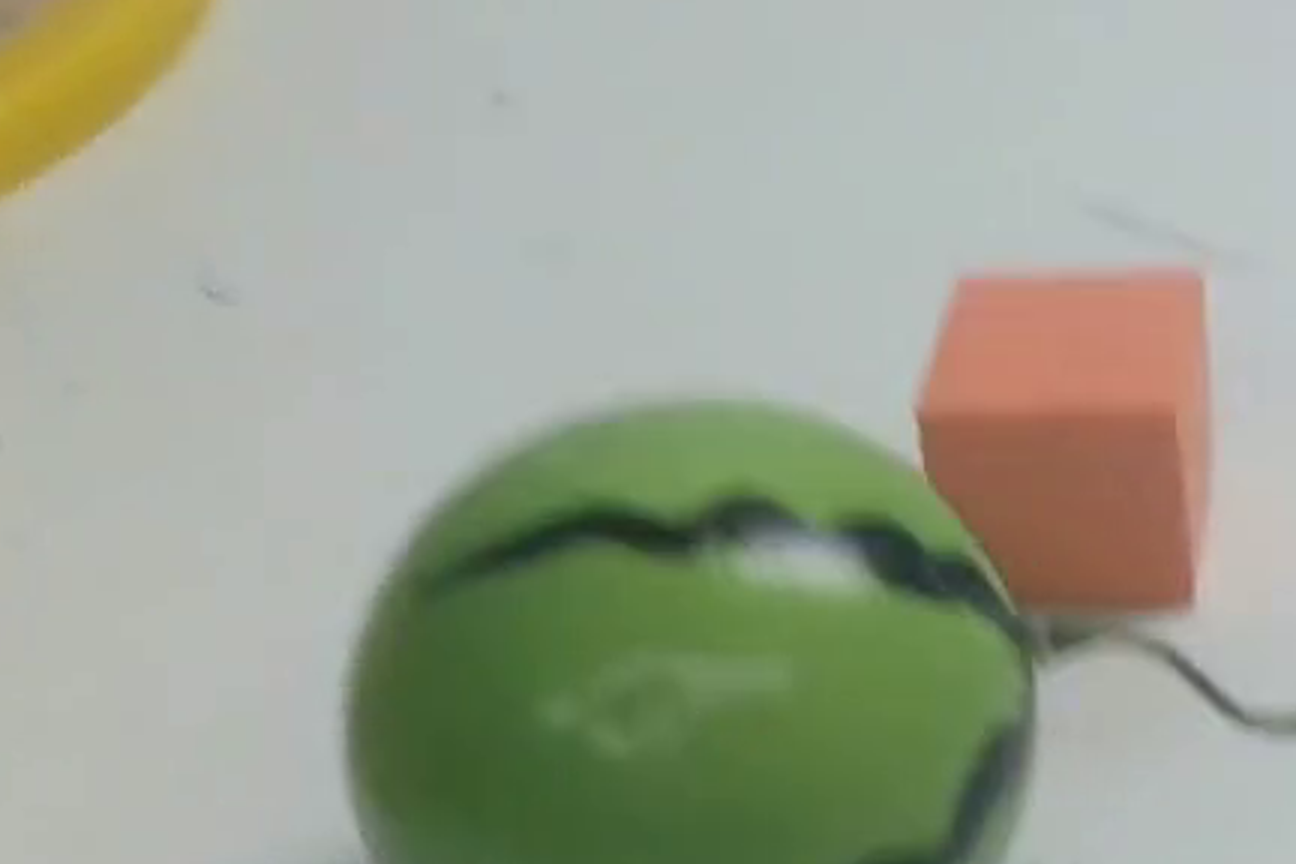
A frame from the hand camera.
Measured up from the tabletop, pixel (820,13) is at 0.000 m.
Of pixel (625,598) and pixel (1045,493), pixel (625,598) is higher.
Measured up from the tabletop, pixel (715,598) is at 0.066 m.
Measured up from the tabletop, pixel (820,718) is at 0.054 m.
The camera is 0.232 m above the tabletop.
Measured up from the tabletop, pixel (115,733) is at 0.000 m.
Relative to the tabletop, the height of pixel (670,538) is 0.070 m.
